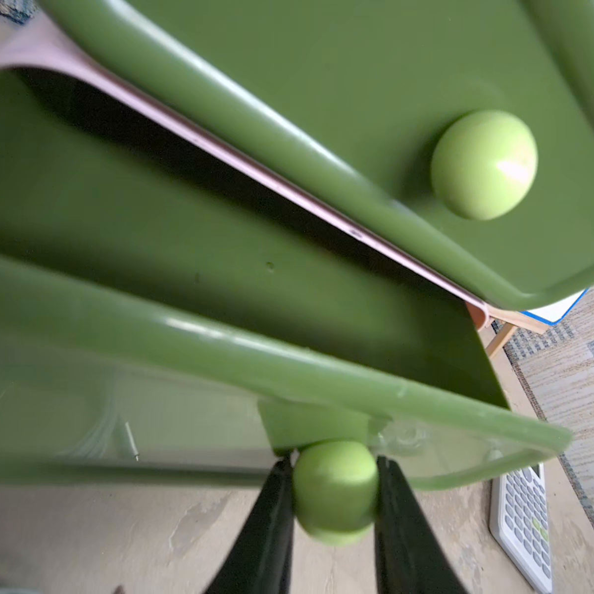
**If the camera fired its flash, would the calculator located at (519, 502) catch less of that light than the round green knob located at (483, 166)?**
yes

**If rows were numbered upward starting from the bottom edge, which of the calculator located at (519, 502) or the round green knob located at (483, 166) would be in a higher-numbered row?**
the round green knob

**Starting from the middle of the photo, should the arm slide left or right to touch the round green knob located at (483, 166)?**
right

